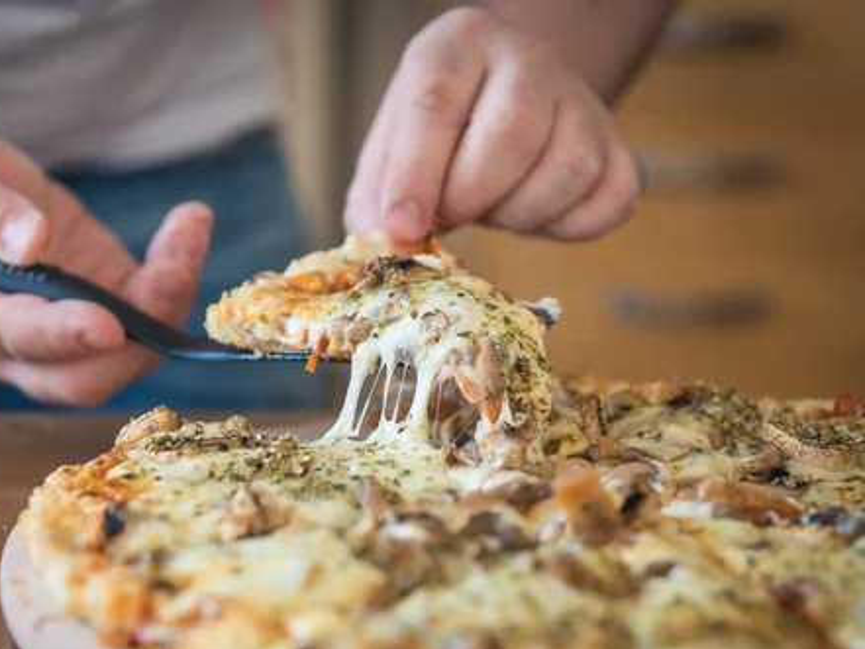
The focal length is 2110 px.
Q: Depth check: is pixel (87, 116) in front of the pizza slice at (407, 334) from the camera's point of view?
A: No.
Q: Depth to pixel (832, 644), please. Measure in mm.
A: 635 millimetres, roughly.
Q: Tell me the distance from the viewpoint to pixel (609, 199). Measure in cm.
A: That's 95.9 centimetres.
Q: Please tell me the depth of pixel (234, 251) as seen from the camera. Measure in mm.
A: Roughly 1146 millimetres.
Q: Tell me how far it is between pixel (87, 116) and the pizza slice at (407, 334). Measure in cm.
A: 37.6 centimetres or so.
